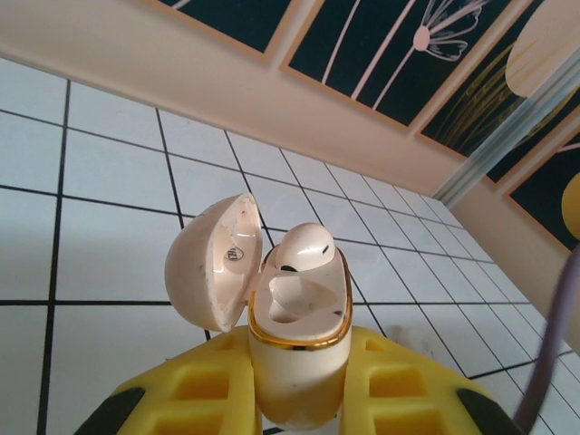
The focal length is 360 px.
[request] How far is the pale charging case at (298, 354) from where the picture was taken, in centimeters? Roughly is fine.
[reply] 7 centimeters
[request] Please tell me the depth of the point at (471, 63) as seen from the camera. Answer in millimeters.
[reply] 662 millimeters
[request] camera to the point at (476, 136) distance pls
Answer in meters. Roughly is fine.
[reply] 0.82 meters
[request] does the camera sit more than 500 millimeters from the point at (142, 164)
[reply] no
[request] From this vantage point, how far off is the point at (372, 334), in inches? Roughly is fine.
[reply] 3 inches
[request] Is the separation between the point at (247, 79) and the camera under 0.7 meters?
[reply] yes
